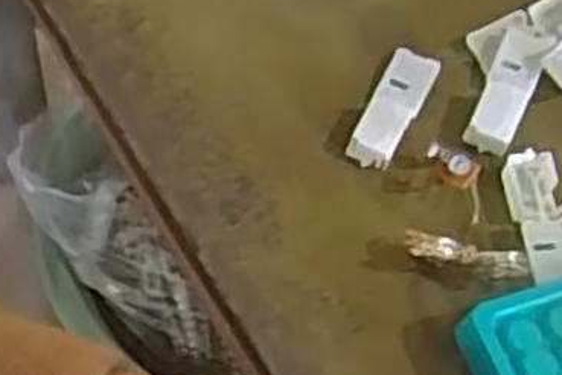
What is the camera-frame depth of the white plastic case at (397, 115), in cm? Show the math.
Opposite edges: (420, 55), (362, 167)
Physical size across the view ≈ 5.0 cm
Size in the image = √((420 − 362)² + (167 − 55)²) = 126 px
Focal length ≈ 1030 px
Depth = focal length × physical size / size in the image = 1030 × 5.0 / 126 = 40.9 cm
